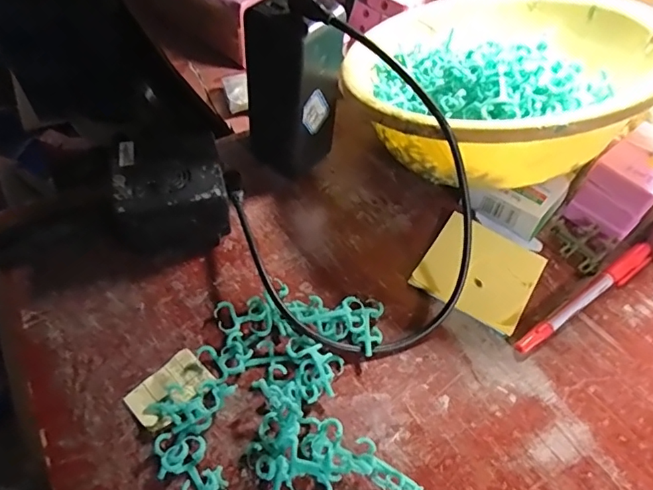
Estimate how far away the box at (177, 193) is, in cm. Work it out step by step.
Edges: (110, 195), (228, 195)
Actual span across the view ≈ 8.6 cm
Span in the image = 228 - 110 = 118 px
Focal length ≈ 500 px
Distance = focal length × actual span / span in the image = 500 × 8.6 / 118 = 36.4 cm
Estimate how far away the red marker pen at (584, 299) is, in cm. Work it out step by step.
Edges: (519, 355), (651, 246)
Actual span across the view ≈ 11.7 cm
Span in the image = √((651 - 519)² + (355 - 246)²) = 171 px
Distance = focal length × actual span / span in the image = 500 × 11.7 / 171 = 34.2 cm
